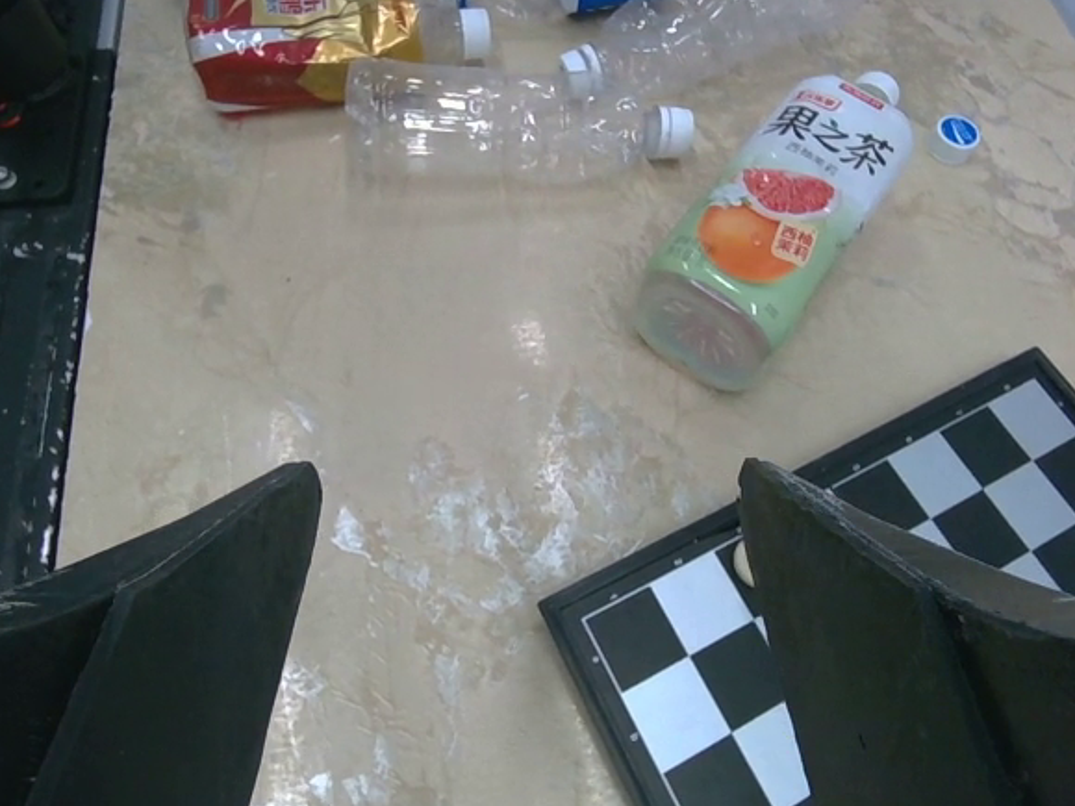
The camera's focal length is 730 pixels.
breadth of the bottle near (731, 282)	7.1 centimetres
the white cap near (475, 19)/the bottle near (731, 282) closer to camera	the bottle
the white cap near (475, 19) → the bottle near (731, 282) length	26.0 centimetres
